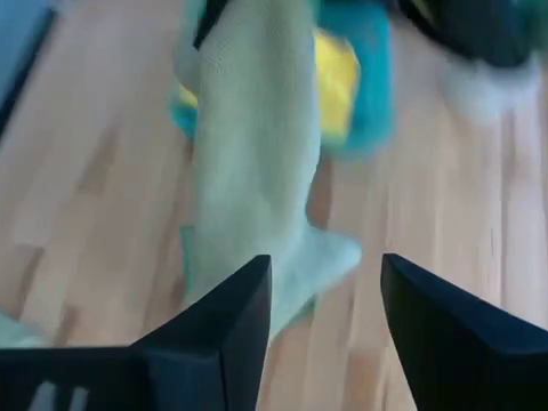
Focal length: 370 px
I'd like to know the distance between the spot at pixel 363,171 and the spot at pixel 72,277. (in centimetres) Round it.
36 centimetres
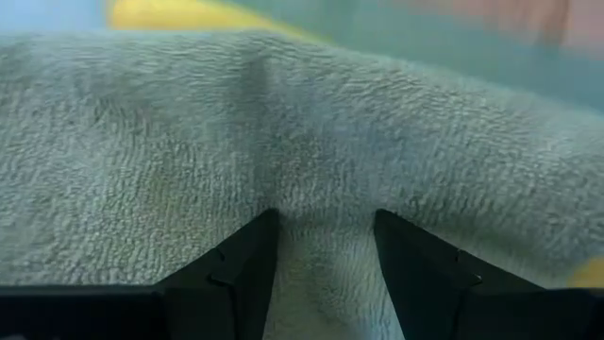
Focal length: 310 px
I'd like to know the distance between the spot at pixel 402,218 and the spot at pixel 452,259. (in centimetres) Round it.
3 centimetres
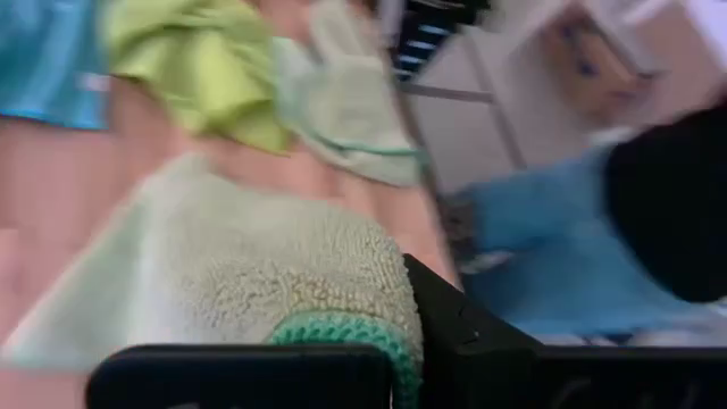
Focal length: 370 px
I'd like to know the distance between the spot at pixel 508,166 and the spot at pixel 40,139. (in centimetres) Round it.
207 centimetres
